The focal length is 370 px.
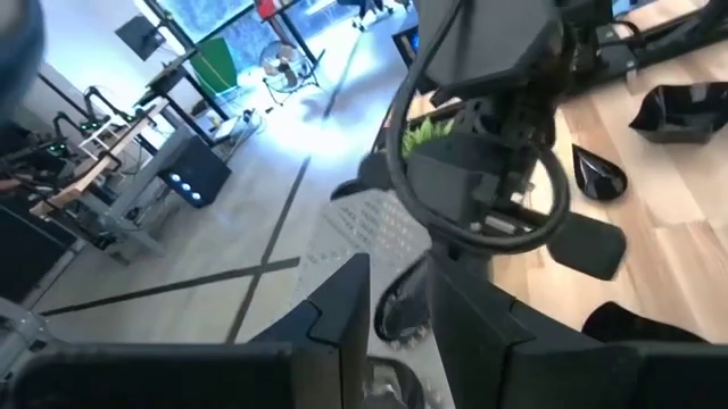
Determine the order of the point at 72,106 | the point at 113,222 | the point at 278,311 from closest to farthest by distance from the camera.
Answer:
the point at 278,311 < the point at 113,222 < the point at 72,106

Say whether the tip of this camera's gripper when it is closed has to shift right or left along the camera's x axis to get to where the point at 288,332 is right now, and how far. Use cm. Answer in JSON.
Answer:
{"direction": "left", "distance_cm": 2.3}

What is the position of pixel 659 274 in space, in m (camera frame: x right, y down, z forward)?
(0.279, 0.063, 0.348)

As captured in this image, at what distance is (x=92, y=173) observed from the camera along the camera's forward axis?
2748mm

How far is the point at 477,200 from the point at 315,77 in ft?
13.91

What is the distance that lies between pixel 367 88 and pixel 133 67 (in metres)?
2.45

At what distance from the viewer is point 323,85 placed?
384.8 cm

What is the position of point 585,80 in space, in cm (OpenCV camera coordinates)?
(33.9, -19.8, 56.5)

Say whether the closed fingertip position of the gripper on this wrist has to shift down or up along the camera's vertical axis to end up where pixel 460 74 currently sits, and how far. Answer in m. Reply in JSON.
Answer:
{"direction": "up", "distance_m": 0.083}

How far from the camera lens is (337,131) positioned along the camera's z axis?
2.93m

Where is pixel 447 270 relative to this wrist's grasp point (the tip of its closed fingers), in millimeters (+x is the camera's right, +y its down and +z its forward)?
(10, -3, -18)

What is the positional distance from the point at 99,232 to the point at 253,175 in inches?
53.92

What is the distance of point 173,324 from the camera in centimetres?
222.5

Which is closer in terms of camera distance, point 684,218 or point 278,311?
point 684,218

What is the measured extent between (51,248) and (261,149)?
2.29 meters

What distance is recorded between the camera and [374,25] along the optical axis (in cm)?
440.5

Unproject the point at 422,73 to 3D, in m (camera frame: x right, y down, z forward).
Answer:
(0.026, -0.062, 0.169)

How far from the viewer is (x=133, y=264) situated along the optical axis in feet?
10.52

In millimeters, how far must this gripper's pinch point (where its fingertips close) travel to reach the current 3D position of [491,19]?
126

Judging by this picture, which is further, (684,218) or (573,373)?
(684,218)

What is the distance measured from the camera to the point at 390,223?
39.9cm

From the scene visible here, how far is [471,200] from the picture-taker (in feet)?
0.64

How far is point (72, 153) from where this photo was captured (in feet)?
9.88

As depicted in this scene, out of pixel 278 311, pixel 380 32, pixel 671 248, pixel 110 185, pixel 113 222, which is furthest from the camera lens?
pixel 380 32

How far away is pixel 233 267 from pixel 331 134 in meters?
1.28

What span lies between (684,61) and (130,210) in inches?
138.42

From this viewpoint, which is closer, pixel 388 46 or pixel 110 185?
pixel 110 185
